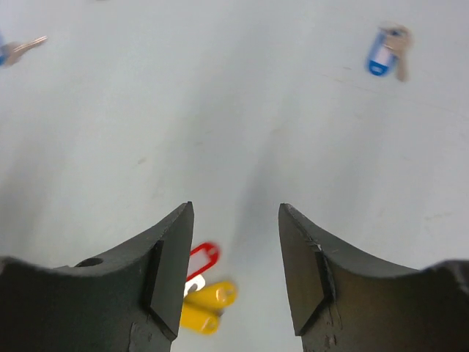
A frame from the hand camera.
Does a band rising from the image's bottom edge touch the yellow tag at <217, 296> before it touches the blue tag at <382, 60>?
yes
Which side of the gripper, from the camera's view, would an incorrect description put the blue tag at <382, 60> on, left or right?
left
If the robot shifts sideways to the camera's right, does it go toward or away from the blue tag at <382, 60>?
toward
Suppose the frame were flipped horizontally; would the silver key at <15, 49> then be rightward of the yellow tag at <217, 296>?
yes
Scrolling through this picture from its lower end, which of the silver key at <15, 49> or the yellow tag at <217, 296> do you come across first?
the yellow tag
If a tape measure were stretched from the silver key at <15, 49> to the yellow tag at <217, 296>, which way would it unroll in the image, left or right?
right
